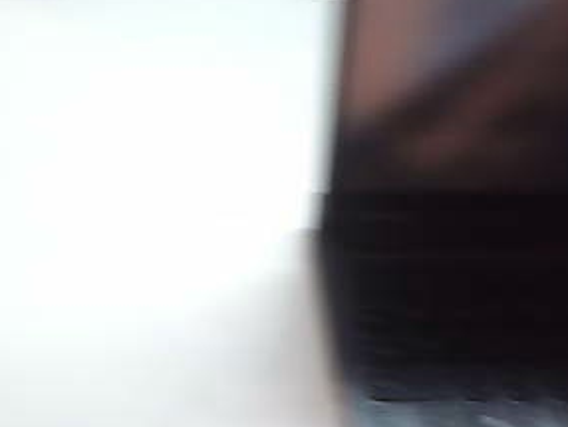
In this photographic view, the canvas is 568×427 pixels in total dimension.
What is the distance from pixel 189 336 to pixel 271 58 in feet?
0.868

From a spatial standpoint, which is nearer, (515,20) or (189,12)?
(515,20)

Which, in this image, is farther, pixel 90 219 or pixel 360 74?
pixel 90 219

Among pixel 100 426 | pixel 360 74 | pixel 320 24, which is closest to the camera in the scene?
pixel 100 426

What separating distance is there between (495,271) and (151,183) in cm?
19.6

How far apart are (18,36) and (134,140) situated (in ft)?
0.489

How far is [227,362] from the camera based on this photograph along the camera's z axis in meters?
0.418

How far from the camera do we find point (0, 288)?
0.443 meters

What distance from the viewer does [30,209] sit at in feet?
1.611

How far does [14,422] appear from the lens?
382 mm

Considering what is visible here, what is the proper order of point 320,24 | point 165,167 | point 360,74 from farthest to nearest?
1. point 320,24
2. point 165,167
3. point 360,74

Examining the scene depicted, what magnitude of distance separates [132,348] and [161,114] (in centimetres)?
19.8

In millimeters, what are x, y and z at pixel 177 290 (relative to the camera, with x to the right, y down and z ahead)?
(-54, 39, 452)

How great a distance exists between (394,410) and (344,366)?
0.099 ft

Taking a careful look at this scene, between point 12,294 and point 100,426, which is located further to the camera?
point 12,294

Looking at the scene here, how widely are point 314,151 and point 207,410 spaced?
0.675ft

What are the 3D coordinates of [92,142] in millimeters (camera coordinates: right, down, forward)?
(-116, -44, 544)

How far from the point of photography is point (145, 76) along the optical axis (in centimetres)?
60.4

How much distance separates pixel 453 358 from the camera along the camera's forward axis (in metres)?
0.405

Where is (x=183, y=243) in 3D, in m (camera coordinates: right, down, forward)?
(-0.054, 0.016, 0.480)

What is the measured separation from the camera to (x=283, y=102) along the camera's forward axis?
59.1 centimetres

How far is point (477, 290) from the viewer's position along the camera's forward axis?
1.438ft

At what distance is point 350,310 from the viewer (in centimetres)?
42.2
